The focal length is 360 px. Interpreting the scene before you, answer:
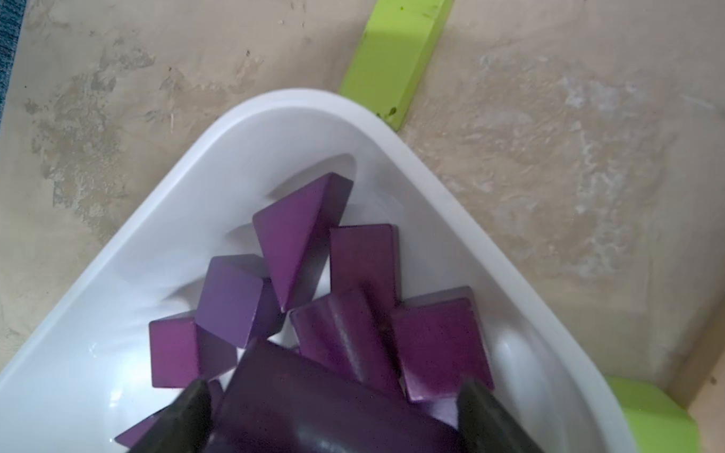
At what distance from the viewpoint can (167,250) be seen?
0.155 meters

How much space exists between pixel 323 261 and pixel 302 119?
0.227 ft

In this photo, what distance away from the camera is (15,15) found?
1.037ft

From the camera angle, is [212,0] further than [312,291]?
Yes

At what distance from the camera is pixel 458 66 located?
16.3 centimetres

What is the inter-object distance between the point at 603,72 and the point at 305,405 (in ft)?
0.517

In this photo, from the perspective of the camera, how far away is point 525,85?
6.09 inches

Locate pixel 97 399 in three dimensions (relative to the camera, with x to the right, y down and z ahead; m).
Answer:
(-0.157, 0.094, 0.206)

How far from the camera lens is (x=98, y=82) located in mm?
234

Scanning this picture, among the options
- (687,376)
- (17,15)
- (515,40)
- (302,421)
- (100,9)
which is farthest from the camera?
(17,15)

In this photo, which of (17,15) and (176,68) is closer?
(176,68)

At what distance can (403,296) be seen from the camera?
168 mm

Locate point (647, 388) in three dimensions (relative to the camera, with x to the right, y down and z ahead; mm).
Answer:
(97, 51, 135)

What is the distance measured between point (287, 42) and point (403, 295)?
13.9 cm

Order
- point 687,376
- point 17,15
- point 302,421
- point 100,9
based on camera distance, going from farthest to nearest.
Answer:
point 17,15 > point 100,9 > point 687,376 > point 302,421

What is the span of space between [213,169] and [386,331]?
0.299 ft

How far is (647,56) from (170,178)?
0.187 meters

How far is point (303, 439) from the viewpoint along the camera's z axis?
0.083m

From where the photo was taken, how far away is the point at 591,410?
0.091 m

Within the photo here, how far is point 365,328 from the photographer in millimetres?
139

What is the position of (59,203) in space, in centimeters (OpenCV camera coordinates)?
(-21.8, -1.5, 24.1)

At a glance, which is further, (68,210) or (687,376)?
(68,210)

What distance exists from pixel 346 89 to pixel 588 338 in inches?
5.39
